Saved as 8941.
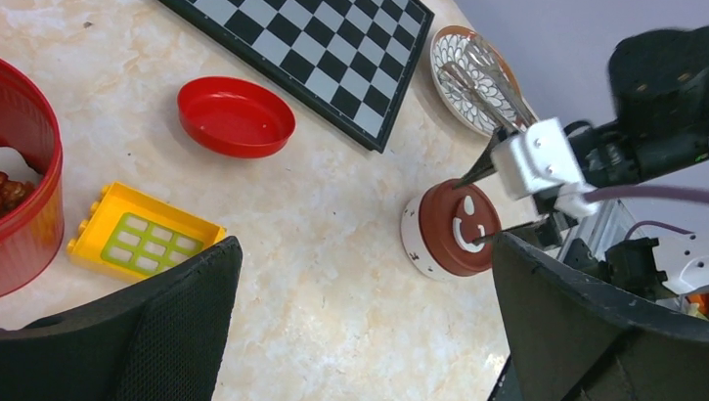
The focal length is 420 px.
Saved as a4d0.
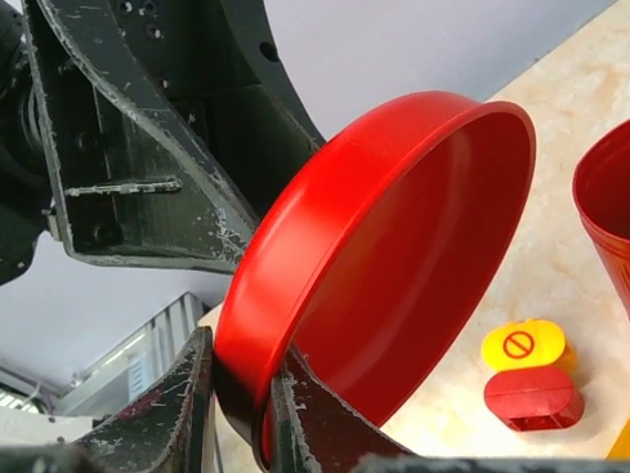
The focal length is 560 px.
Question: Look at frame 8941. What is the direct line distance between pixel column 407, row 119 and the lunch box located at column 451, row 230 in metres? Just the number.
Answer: 0.192

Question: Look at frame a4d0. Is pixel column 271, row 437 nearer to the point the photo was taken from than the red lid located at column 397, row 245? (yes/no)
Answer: Yes

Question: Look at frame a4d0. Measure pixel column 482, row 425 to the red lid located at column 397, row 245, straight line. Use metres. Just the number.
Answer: 0.326

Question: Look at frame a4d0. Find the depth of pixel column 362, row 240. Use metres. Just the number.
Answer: 0.182

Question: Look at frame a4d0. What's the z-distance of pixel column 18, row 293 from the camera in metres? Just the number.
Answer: 0.720

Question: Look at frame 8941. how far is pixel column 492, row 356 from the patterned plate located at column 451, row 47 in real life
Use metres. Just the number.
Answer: 0.473

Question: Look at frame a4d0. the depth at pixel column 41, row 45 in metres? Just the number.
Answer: 0.162

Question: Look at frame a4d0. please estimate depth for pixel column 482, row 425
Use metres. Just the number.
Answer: 0.461

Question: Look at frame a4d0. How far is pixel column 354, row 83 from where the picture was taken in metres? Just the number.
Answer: 0.681

